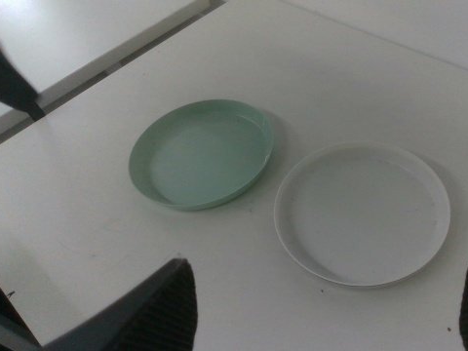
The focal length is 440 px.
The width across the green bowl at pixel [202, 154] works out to seven inches.
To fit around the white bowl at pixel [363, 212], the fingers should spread seven inches.
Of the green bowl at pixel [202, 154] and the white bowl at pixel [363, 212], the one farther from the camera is the green bowl.
